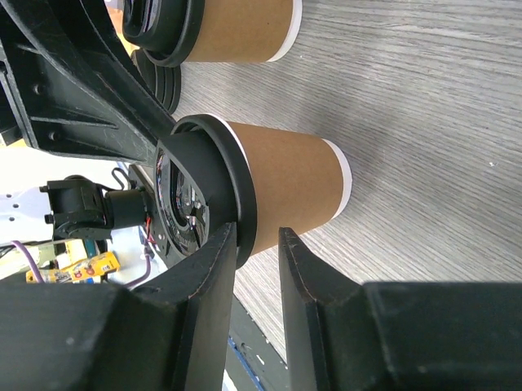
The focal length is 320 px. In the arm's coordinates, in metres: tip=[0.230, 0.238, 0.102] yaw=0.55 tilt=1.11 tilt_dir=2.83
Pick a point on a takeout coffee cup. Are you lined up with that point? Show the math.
Takeout coffee cup: at (189, 30)
Spot straight below the gripper: (257, 233)
Gap right in the image ~ -0.058 m
Gap up in the image ~ 0.107 m
Image right, in the arm's axes = (cos(yaw), sin(yaw)) = (cos(0.55), sin(0.55)) = (0.853, 0.523)
Image up, in the arm's axes = (-sin(yaw), cos(yaw)) = (-0.523, 0.853)
Move = gap right * image right + gap up * image up = -0.058 * (0.853, 0.523) + 0.107 * (-0.523, 0.853) = (-0.105, 0.061) m
Target = tip + move = (0.230, 0.238) + (-0.105, 0.061) = (0.125, 0.299) m
Length of the move = sqrt((-0.105)**2 + 0.061**2) = 0.121 m
Lined up (within 0.02 m)? 0.121 >= 0.02, so no
